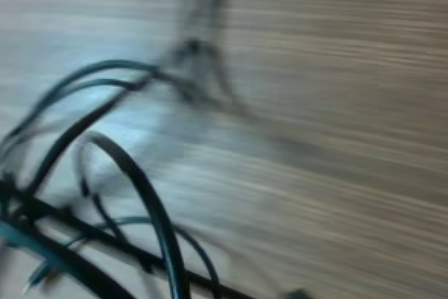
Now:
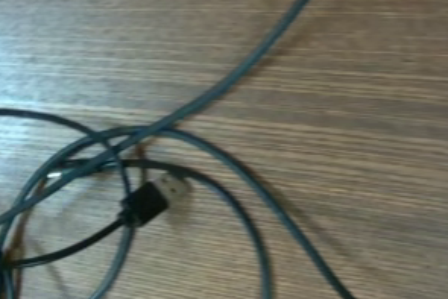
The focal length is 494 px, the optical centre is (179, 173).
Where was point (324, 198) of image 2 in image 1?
[431, 275]
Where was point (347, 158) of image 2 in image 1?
out of view
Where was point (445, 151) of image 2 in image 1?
out of view
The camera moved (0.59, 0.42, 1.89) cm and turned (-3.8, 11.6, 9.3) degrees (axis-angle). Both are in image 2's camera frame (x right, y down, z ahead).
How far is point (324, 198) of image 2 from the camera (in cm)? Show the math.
Match in image 1: (431, 275)
Lens distortion: small
Without the rotation = (431, 275) rotated by (3.8, -11.6, -9.3) degrees = (323, 204)
Disparity in y = 204 - 198 = 6 px, too small to triangulate
Estimated depth ≈ 21.3 cm
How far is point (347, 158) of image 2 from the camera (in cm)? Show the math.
Match in image 1: out of view, so can't triangulate
Estimated depth ≈ 21.0 cm
